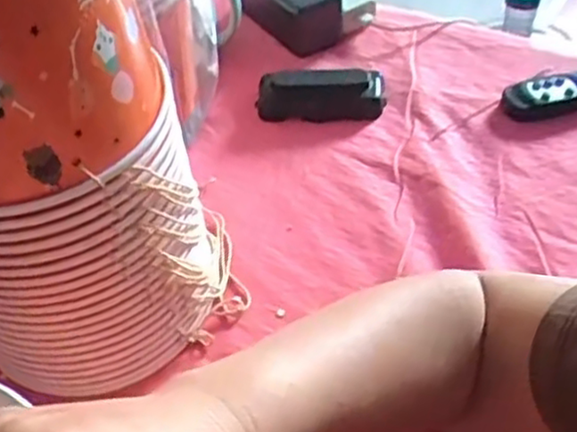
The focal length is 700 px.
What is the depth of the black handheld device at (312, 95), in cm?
59.6
